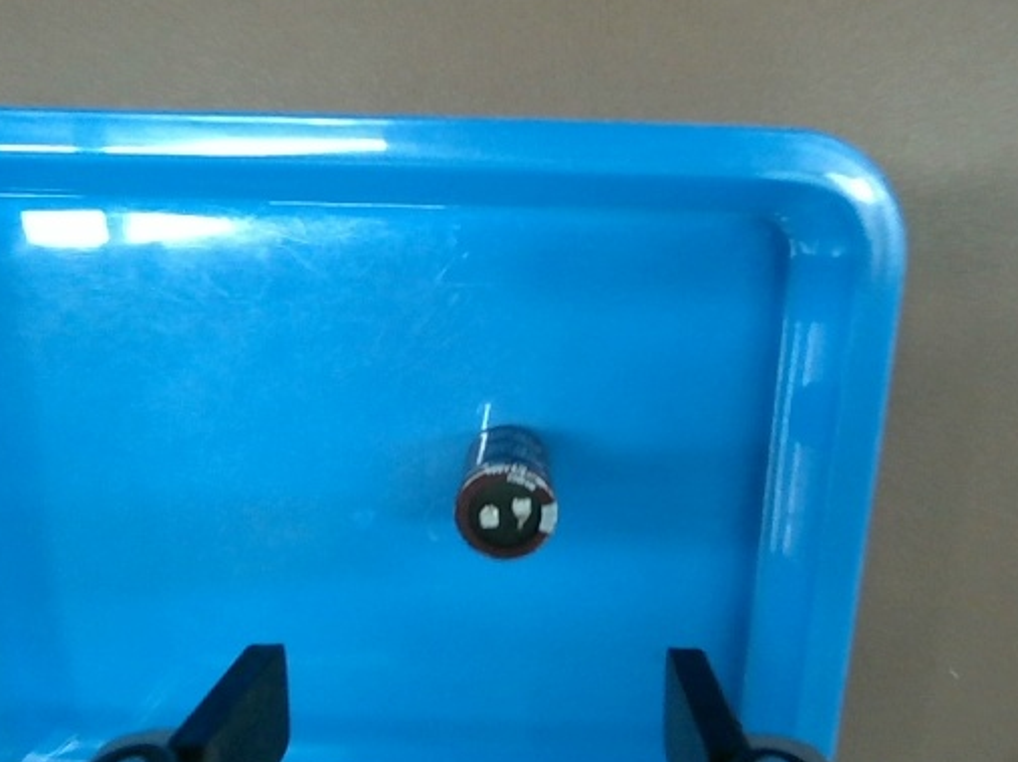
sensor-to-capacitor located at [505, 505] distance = 22.8 cm
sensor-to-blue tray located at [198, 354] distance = 26.4 cm
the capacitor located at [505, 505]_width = 2.8 cm
